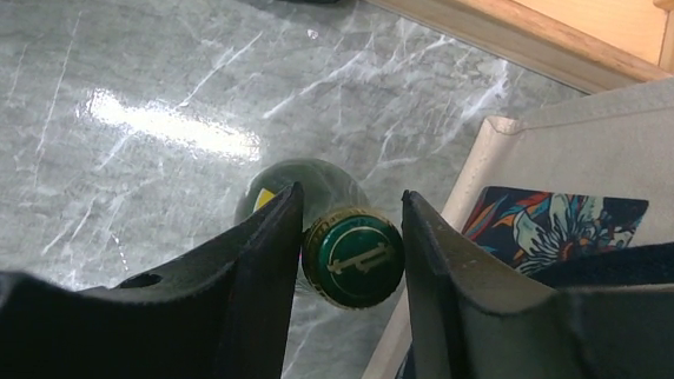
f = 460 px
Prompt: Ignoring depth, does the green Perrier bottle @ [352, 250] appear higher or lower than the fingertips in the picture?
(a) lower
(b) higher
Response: (a)

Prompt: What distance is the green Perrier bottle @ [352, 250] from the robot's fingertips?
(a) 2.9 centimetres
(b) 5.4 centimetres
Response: (a)

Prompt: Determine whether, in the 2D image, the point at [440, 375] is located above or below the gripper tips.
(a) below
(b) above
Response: (a)

